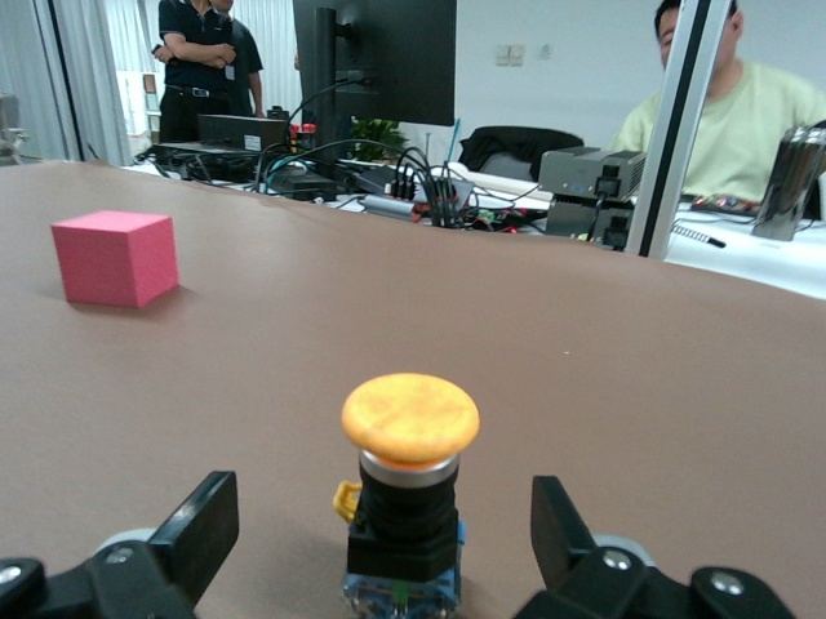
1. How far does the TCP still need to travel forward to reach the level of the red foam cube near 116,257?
That'd be 0.204 m.
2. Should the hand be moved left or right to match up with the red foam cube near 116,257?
From what I can see, left.
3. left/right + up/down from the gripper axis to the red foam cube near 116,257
Move the gripper 0.208 m to the left and 0.087 m up.
